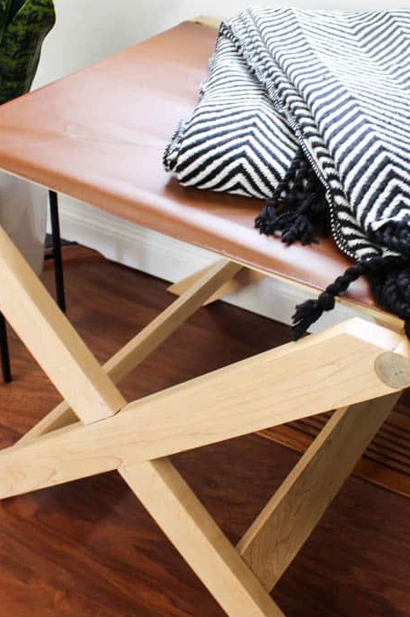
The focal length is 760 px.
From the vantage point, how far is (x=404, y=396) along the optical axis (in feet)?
4.55

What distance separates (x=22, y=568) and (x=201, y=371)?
474 mm

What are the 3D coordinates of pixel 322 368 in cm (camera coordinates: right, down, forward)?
(10, 5, 65)

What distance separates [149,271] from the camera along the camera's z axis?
163 centimetres

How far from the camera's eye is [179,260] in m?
1.57

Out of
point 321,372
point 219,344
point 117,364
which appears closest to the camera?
point 321,372

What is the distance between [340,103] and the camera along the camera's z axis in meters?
0.76

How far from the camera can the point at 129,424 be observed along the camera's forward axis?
866 mm

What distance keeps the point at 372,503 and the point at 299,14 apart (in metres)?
0.72

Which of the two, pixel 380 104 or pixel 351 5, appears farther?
pixel 351 5

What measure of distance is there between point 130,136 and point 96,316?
0.65 metres

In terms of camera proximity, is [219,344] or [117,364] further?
[219,344]

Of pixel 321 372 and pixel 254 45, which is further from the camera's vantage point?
pixel 254 45

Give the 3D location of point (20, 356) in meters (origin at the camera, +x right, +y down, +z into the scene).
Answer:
(-0.33, 0.09, 1.39)

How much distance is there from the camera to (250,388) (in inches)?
28.0

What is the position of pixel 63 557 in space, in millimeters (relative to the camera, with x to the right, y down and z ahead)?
(-195, 342, 1070)

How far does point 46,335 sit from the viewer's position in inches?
33.5

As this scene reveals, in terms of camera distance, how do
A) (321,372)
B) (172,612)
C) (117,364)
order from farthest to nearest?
(117,364), (172,612), (321,372)

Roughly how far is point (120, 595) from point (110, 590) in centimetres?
2

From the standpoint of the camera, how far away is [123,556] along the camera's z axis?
1074mm

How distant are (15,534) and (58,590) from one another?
12 cm

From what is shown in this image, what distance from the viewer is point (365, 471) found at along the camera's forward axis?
1.21m

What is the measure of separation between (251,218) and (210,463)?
1.84 ft
